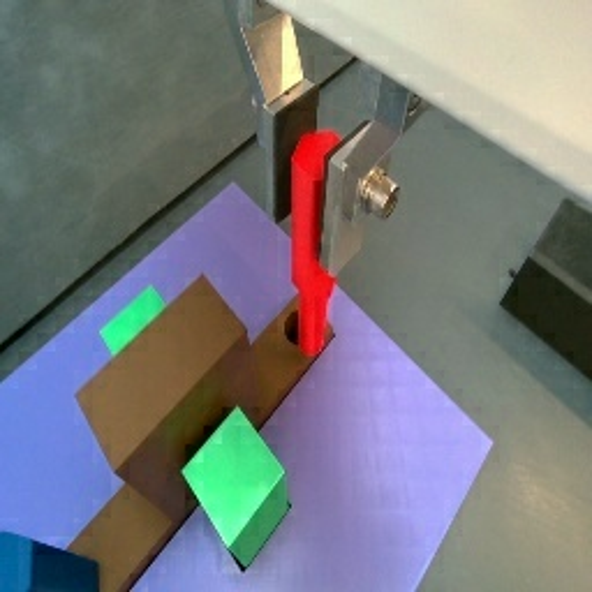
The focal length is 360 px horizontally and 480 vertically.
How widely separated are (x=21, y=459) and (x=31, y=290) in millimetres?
140

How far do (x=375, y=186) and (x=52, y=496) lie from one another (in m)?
0.20

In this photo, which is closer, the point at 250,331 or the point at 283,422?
the point at 283,422

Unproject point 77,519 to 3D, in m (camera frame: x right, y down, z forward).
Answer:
(-0.111, 0.087, 0.188)

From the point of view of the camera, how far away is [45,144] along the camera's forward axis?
0.985 feet

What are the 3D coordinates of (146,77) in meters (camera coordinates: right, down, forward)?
(-0.133, -0.156, 0.337)

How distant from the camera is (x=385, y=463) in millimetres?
197

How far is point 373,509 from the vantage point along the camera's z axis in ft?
0.61

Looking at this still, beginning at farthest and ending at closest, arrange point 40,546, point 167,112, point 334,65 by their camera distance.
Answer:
1. point 334,65
2. point 167,112
3. point 40,546

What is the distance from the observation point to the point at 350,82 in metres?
0.45

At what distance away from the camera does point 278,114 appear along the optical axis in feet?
0.43

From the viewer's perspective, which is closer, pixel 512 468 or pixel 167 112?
pixel 512 468

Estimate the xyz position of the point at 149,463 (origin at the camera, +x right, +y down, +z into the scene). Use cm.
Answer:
(-5.2, 4.6, 13.5)

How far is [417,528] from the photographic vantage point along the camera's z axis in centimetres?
18.3

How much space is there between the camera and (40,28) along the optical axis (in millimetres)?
294

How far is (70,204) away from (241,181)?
157mm

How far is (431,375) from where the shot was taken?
10.89 inches

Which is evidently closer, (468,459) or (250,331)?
(468,459)

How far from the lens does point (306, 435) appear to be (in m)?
0.20

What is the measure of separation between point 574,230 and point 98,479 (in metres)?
0.38

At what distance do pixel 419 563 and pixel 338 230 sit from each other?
5.28 inches

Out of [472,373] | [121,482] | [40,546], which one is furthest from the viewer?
[472,373]
